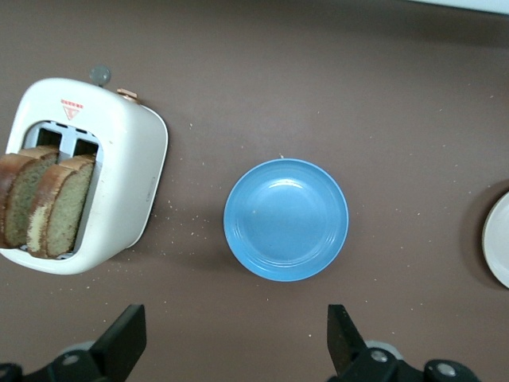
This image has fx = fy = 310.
the slices at (48, 203) horizontal side vs hand	Left.
hand lateral shift for the toaster at (132, 171)	Left by 140 mm.
the slices at (48, 203) height off gripper centerline, wrist view	Up by 44 mm.
axial distance tip to the toaster at (132, 171)	211 mm.
the toaster at (132, 171) vertical misalignment, end effector frame	Up by 72 mm.
